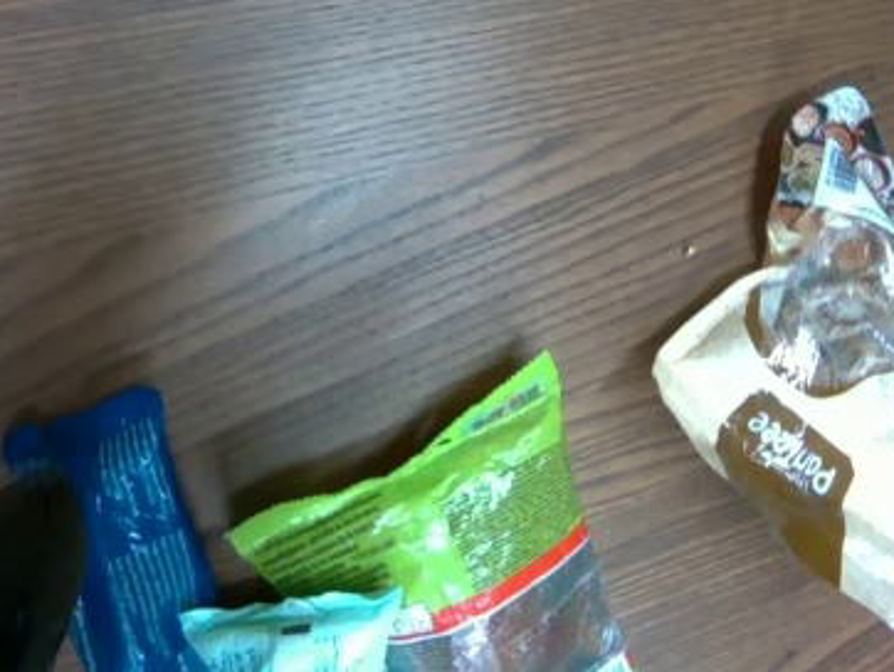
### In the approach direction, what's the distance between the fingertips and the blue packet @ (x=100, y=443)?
It's 15.5 centimetres.

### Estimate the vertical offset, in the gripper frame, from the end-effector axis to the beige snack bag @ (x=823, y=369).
In the gripper's own frame, the vertical correction needed to align with the beige snack bag @ (x=823, y=369) is 14.9 centimetres down.

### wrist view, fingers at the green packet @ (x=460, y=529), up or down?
Shift down, then it points at the green packet @ (x=460, y=529).

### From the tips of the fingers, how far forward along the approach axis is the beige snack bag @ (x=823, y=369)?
Around 23.5 centimetres forward.

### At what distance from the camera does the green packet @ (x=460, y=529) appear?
That's 31.9 centimetres.

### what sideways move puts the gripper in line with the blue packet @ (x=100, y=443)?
I'd say 14.5 centimetres to the left.

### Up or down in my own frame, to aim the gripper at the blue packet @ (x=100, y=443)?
To aim directly at the blue packet @ (x=100, y=443), the end effector must shift, in its own frame, down.

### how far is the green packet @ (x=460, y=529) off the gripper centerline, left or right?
Best guess: 1.5 centimetres to the left.

